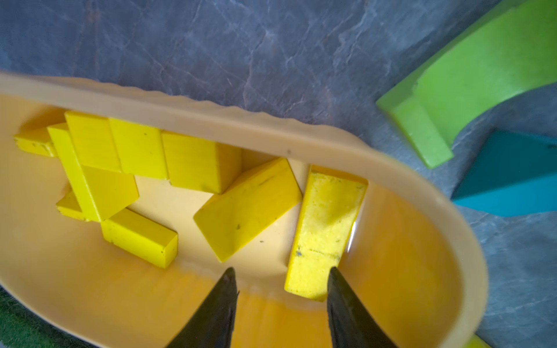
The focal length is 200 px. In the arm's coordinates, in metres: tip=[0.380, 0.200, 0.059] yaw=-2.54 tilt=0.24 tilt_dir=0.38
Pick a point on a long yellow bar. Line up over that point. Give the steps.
Long yellow bar: pixel (335, 190)
Where the gripper would land: (291, 239)
Offset right in the picture: about 0.022 m
Offset up in the picture: about 0.036 m
Picture right, in the arm's axes = (cos(yaw), sin(yaw)) = (cos(-2.54), sin(-2.54)) = (-0.824, -0.566)
Picture up, in the arm's axes = (-sin(yaw), cos(yaw)) = (0.566, -0.824)
Move = offset right * picture right + offset up * picture up = 0.022 * (-0.824, -0.566) + 0.036 * (0.566, -0.824) = (0.002, -0.042) m
New position = tip + move = (0.380, 0.200) + (0.002, -0.042) = (0.382, 0.158) m
Distance to move = sqrt(0.002^2 + (-0.042)^2) = 0.042 m
Already lined up (within 0.02 m)? 0.042 >= 0.02, so no
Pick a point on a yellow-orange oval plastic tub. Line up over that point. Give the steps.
Yellow-orange oval plastic tub: pixel (432, 313)
Where the gripper would land: (291, 239)
Offset right in the picture: about 0.056 m
Offset up in the picture: about 0.016 m, after correcting for the viewing angle (in raw pixels, the point is below the landing spot)
Picture right, in the arm's axes = (cos(yaw), sin(yaw)) = (cos(-2.54), sin(-2.54)) = (-0.824, -0.566)
Picture up, in the arm's axes = (-sin(yaw), cos(yaw)) = (0.566, -0.824)
Move = offset right * picture right + offset up * picture up = 0.056 * (-0.824, -0.566) + 0.016 * (0.566, -0.824) = (-0.037, -0.045) m
New position = tip + move = (0.380, 0.200) + (-0.037, -0.045) = (0.343, 0.155) m
Distance to move = sqrt((-0.037)^2 + (-0.045)^2) = 0.058 m
Already lined up (within 0.02 m)? 0.058 >= 0.02, so no
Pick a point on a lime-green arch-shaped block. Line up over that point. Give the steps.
Lime-green arch-shaped block: pixel (497, 62)
Where the gripper would land: (291, 239)
Offset right in the picture: about 0.074 m
Offset up in the picture: about 0.090 m
Picture right, in the arm's axes = (cos(yaw), sin(yaw)) = (cos(-2.54), sin(-2.54)) = (-0.824, -0.566)
Picture up, in the arm's axes = (-sin(yaw), cos(yaw)) = (0.566, -0.824)
Move = offset right * picture right + offset up * picture up = 0.074 * (-0.824, -0.566) + 0.090 * (0.566, -0.824) = (-0.010, -0.116) m
New position = tip + move = (0.380, 0.200) + (-0.010, -0.116) = (0.370, 0.084) m
Distance to move = sqrt((-0.010)^2 + (-0.116)^2) = 0.116 m
Already lined up (within 0.02 m)? 0.116 >= 0.02, so no
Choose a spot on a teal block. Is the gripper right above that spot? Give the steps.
Teal block: pixel (507, 185)
Where the gripper would land: (291, 239)
Offset right in the picture: about 0.091 m
Offset up in the picture: about 0.047 m
Picture right, in the arm's axes = (cos(yaw), sin(yaw)) = (cos(-2.54), sin(-2.54)) = (-0.824, -0.566)
Picture up, in the arm's axes = (-sin(yaw), cos(yaw)) = (0.566, -0.824)
Move = offset right * picture right + offset up * picture up = 0.091 * (-0.824, -0.566) + 0.047 * (0.566, -0.824) = (-0.048, -0.090) m
New position = tip + move = (0.380, 0.200) + (-0.048, -0.090) = (0.332, 0.110) m
Distance to move = sqrt((-0.048)^2 + (-0.090)^2) = 0.102 m
Lined up (within 0.02 m)? 0.102 >= 0.02, so no
